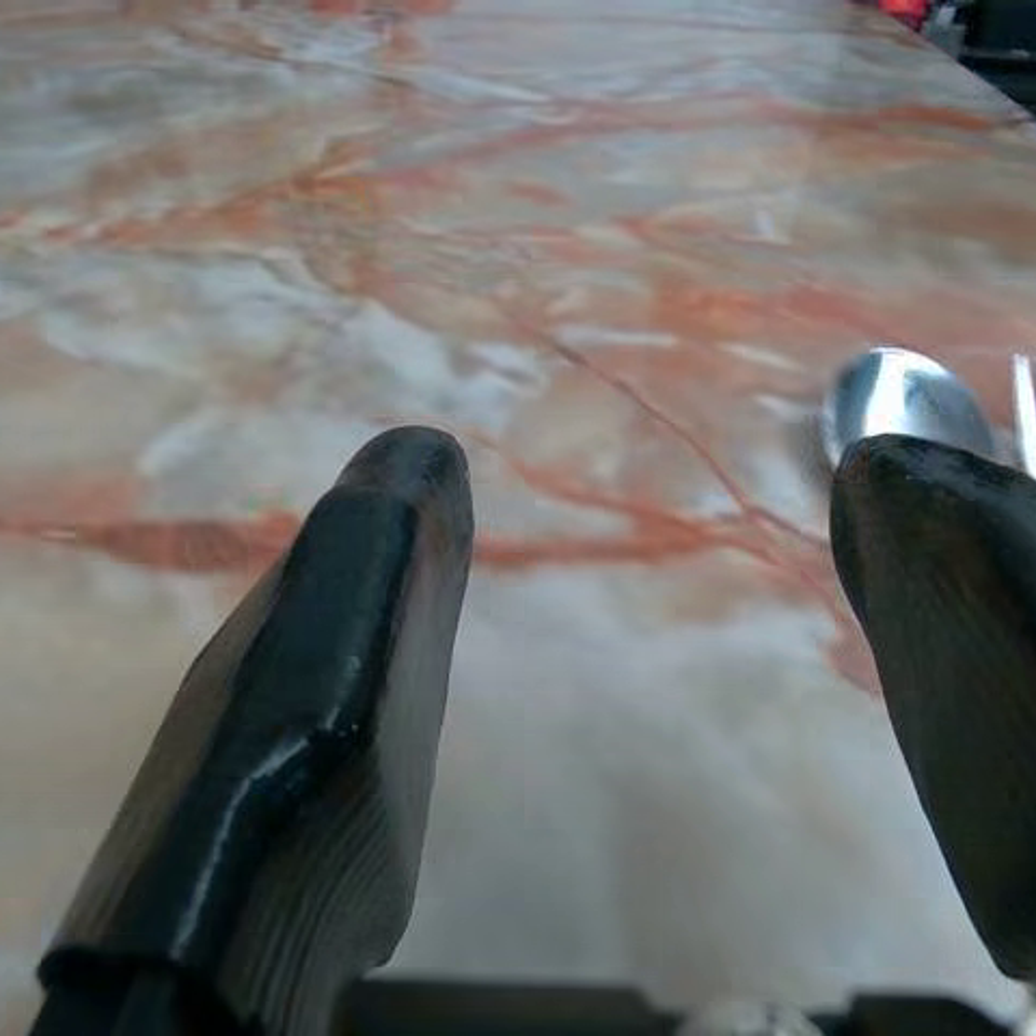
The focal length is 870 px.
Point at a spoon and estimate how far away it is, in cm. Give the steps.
Location: (892, 389)
Edges: (824, 410), (977, 399)
Size in pixels = sqrt((977 - 824)^2 + (410 - 399)^2) = 153 px
Actual size: about 3.3 cm
Distance = focal length * actual size / size in pixels = 870 * 3.3 / 153 = 18.8 cm
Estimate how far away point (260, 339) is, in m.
0.229
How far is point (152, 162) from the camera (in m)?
0.329
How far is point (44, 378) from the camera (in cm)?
21.2
